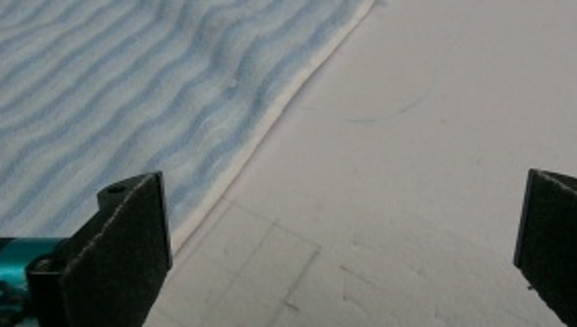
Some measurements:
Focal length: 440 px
Q1. The surface at x=269, y=96 and the surface at x=322, y=175: which is further from the camera? Use a full sentence.
A1. Depth comparison of the surface at x=269, y=96 and the surface at x=322, y=175: the farther is the surface at x=269, y=96.

Q2. For this image, is the surface at x=545, y=161 less than 25 centimeters away from the camera?
A2. Yes.

Q3. what is distance of the surface at x=502, y=82 to the camera
Report lengths in cm. Use a full sentence.
A3. Relative to the camera, the surface at x=502, y=82 sits at a depth of 20.7 centimeters.

Q4. From where this photo was taken, how far away is the surface at x=415, y=106, in cm? Use a full sentence.
A4. From the viewpoint of this photo, the surface at x=415, y=106 is 20.1 centimeters away.

Q5. Would you say the surface at x=370, y=120 lies more than 48 centimeters from where the camera is?
A5. No.

Q6. How much distance separates the camera from the surface at x=517, y=120, in cm? Use a full sentence.
A6. From the look of it, the surface at x=517, y=120 is 19.1 centimeters from the camera.

